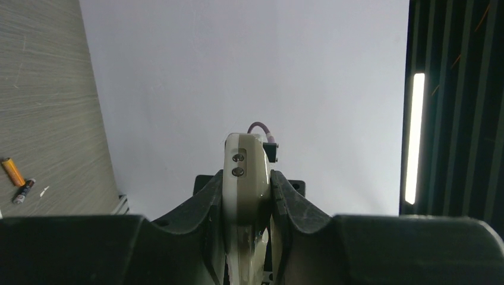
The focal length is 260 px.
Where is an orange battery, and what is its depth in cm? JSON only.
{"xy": [8, 162], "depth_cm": 34.0}
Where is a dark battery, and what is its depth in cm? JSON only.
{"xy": [23, 191], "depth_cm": 36.3}
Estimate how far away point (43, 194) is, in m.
0.412
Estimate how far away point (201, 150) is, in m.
0.764
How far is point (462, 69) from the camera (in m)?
1.831
